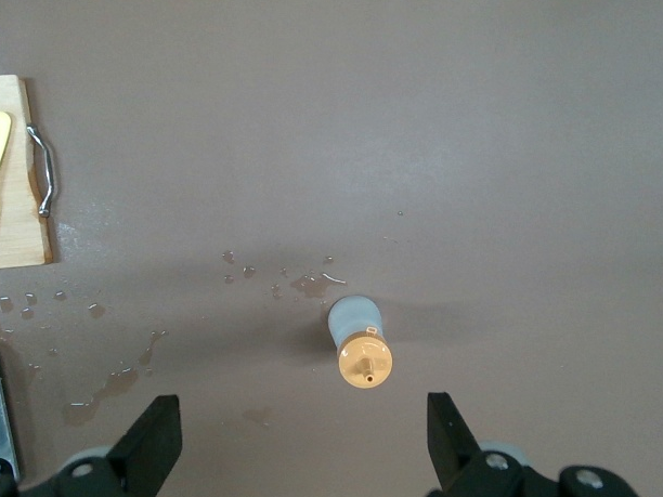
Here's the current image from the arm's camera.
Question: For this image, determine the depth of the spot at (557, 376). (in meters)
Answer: 0.585 meters

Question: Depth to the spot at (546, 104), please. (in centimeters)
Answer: 55.0 centimeters

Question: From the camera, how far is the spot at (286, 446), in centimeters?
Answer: 58.7 centimeters

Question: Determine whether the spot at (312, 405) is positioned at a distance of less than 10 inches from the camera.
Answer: No

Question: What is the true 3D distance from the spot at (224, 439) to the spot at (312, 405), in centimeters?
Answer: 13.2 centimeters

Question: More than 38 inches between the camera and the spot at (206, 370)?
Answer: No

